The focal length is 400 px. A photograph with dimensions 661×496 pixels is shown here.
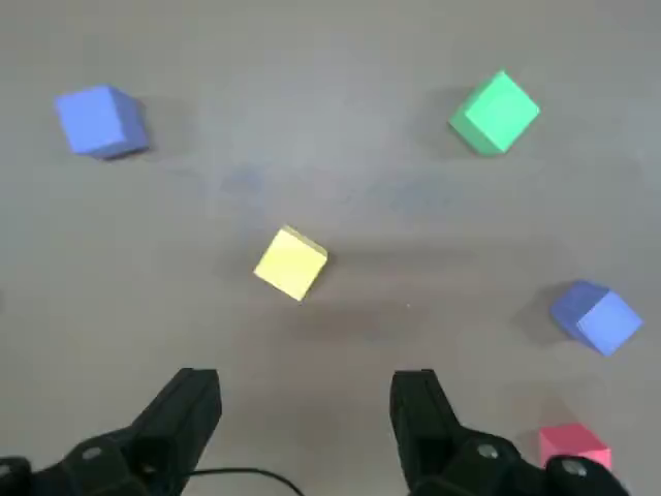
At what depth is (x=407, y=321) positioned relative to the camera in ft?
1.714

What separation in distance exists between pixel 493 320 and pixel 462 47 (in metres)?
0.345

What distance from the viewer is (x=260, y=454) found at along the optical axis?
0.546 m

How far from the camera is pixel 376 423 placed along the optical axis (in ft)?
1.780

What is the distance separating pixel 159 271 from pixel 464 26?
0.478 meters

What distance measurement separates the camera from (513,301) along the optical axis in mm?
522

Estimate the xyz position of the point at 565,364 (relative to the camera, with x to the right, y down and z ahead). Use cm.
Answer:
(31.4, 15.2, 53.7)

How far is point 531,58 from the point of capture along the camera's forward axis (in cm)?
48.0

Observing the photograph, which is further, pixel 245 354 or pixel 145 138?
pixel 245 354

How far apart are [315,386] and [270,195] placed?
0.258 m

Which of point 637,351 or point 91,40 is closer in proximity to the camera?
point 91,40

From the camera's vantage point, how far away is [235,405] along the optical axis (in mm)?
534

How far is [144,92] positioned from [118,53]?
5.2 cm

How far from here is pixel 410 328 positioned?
1.719ft

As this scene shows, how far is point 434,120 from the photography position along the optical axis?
1.598 feet

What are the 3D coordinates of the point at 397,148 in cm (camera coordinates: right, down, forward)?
(7.8, -12.8, 49.1)
